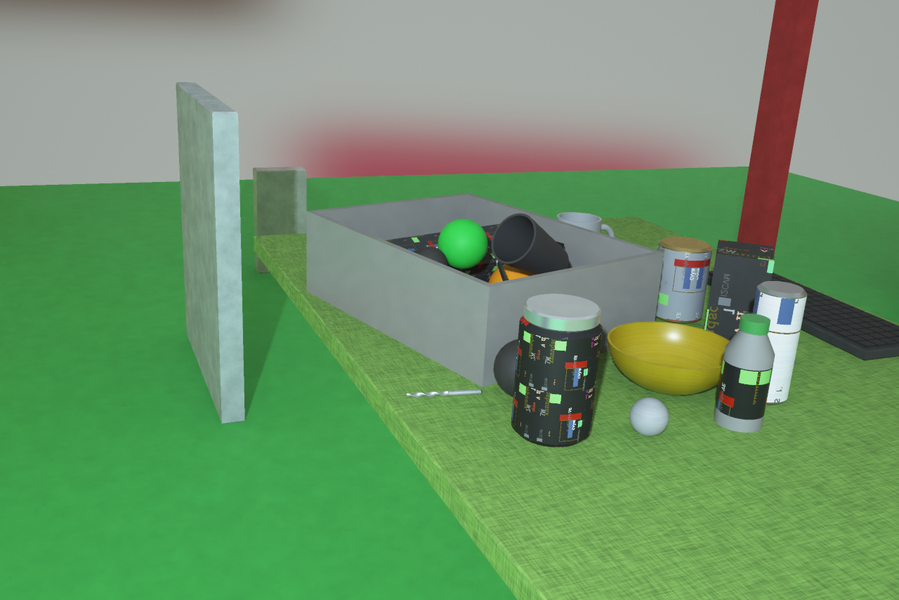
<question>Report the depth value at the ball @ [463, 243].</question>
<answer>about 115.7 cm</answer>
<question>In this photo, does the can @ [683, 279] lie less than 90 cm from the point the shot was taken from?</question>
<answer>no</answer>
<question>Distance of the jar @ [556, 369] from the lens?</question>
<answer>about 85.9 cm</answer>
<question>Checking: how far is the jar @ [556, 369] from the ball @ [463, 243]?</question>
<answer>about 34.0 cm</answer>
